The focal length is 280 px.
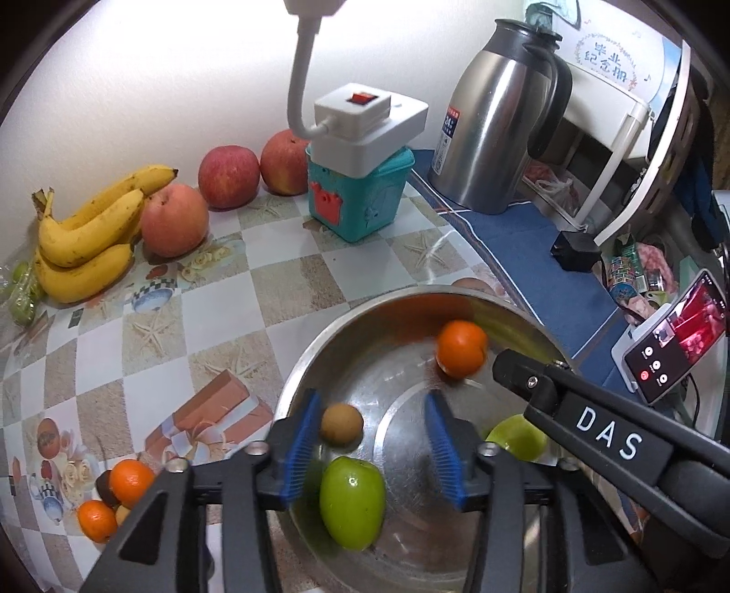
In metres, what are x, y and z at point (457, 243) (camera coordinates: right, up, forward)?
(0.095, 0.083, 0.283)

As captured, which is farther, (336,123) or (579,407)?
(336,123)

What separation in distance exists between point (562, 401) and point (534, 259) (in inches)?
11.67

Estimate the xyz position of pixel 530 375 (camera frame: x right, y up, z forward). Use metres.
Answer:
(0.071, -0.024, 0.108)

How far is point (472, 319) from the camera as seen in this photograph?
213 millimetres

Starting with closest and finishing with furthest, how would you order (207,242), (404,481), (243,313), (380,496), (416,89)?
1. (380,496)
2. (404,481)
3. (243,313)
4. (207,242)
5. (416,89)

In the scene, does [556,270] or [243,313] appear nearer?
[243,313]

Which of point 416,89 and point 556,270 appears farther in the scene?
point 416,89

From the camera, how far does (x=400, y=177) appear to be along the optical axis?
22.6 centimetres

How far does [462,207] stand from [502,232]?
62 mm

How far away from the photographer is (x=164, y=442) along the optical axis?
144mm

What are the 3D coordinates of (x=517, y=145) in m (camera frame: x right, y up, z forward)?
(0.178, 0.212, 0.255)

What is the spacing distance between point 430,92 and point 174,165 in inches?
15.52

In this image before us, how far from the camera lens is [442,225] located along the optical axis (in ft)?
0.97

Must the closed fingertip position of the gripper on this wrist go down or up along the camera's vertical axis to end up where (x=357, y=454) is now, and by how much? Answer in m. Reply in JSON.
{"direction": "down", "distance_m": 0.050}

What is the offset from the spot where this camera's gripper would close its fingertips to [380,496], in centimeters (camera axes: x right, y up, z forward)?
(0.6, -5.9, -0.1)

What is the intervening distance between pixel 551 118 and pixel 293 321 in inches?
12.11

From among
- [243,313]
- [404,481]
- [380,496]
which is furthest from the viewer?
[243,313]

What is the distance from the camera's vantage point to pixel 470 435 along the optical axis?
85 millimetres

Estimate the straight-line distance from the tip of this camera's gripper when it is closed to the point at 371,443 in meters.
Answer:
0.06

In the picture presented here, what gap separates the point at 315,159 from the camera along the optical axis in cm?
18.4

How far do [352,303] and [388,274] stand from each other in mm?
47

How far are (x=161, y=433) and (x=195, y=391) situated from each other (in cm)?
4.3

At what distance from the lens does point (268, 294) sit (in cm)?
21.7

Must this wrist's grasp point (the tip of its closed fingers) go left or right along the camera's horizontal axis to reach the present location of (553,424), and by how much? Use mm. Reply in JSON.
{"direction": "right", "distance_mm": 50}

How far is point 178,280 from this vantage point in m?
0.21

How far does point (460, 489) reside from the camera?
0.210ft
